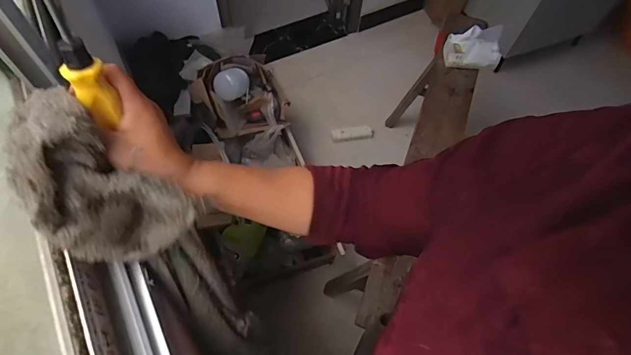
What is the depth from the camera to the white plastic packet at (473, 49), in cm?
132.3
